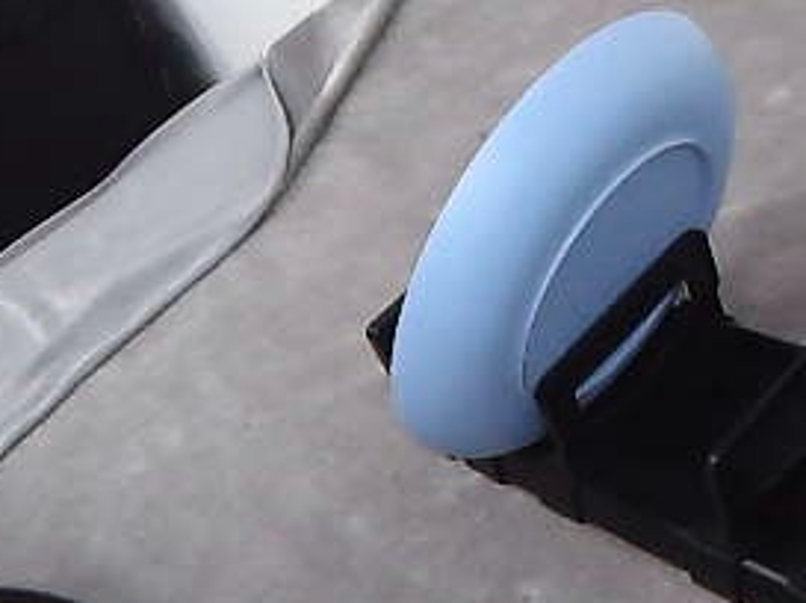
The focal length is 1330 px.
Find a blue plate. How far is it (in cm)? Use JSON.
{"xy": [612, 158], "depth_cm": 47.2}
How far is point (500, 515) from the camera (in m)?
0.586
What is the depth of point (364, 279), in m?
0.757
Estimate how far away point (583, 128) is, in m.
0.460
